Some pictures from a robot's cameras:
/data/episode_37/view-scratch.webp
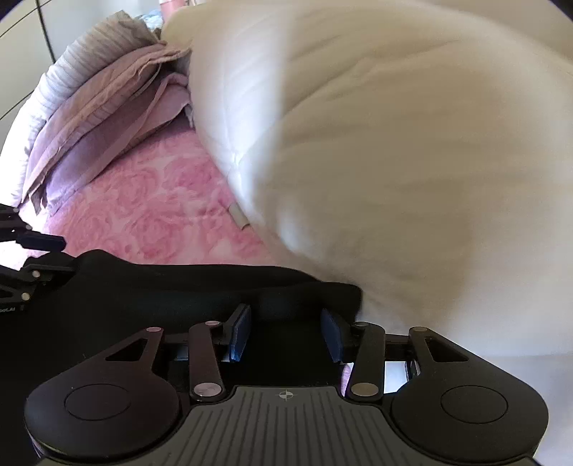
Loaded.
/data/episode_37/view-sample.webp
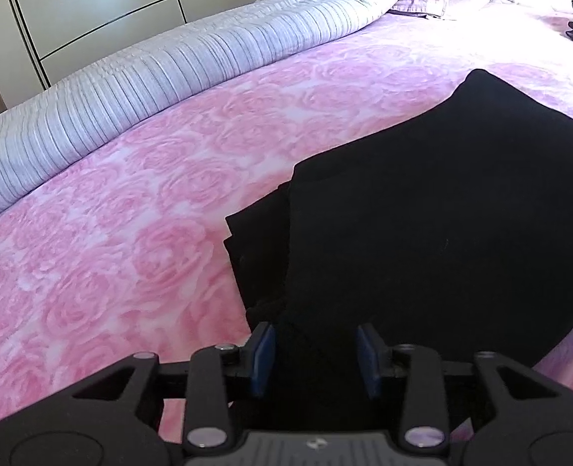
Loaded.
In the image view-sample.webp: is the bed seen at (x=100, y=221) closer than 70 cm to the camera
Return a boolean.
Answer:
True
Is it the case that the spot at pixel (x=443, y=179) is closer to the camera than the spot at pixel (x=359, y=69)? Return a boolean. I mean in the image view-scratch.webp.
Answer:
True
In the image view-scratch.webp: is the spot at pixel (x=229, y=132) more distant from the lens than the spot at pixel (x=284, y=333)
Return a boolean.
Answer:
True
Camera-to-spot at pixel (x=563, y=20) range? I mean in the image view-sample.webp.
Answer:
76.3 cm
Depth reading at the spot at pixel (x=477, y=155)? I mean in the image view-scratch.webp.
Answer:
7.9 cm
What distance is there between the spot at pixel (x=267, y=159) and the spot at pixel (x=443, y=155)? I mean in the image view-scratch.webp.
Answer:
13.1 cm
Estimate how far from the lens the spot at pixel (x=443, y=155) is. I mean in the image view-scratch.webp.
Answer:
9.0 cm
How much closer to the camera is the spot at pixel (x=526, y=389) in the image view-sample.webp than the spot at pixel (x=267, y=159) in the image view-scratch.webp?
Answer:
12.3 cm
